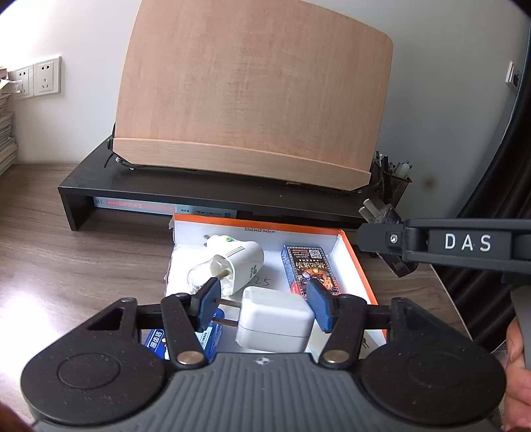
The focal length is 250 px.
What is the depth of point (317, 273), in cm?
29.9
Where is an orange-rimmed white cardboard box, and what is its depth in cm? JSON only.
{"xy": [190, 228], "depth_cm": 29.9}
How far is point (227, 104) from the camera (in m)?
0.29
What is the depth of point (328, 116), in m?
0.32
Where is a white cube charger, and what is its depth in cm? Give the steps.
Location: (275, 321)
Edge pixels: (239, 315), (312, 327)
Size in the image = sqrt((312 - 239)^2 + (327 - 315)^2) = 74 px
Real size ≈ 3.6 cm
Distance = focal length * real size / size in the image = 250 * 3.6 / 74 = 12.2 cm
